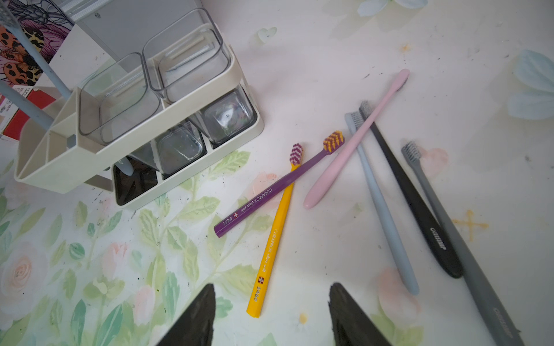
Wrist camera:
### What is the projected distance from the fingertips to the yellow toothbrush @ (269, 248) along the approach direction in centimetres? Just the number.
9.2

### In the left-right direction, how far is the yellow toothbrush @ (269, 248) from the fingers in centimetres? Just the number. Count left as positive.
0.4

